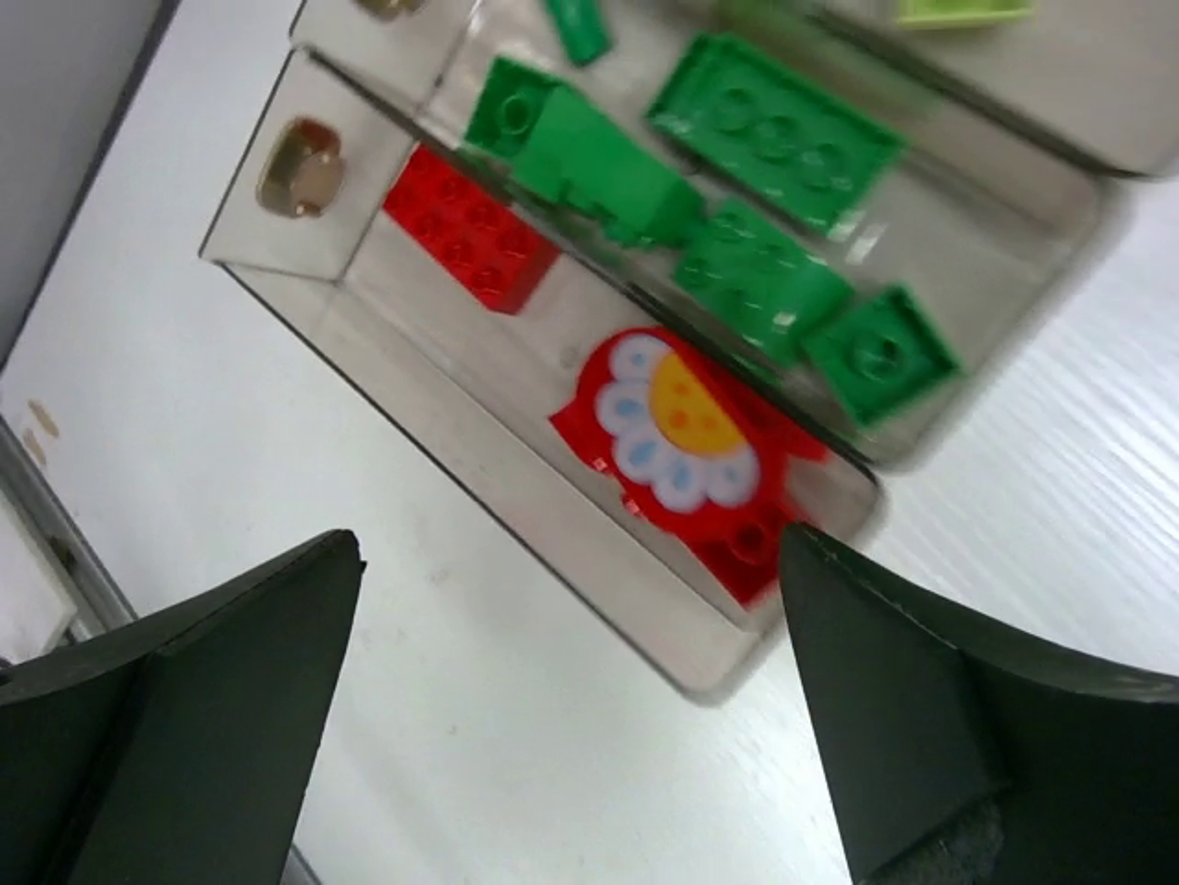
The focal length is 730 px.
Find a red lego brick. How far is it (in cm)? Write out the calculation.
Location: (468, 231)
Opposite edges: (399, 178), (535, 288)
Apparent span = sqrt((535 - 399)^2 + (288 - 178)^2) = 175 px
True span ≈ 6.7 cm
Depth = focal length * true span / apparent span = 730 * 6.7 / 175 = 27.9 cm
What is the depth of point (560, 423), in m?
0.252
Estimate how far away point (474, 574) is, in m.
0.294
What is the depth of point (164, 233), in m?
0.355
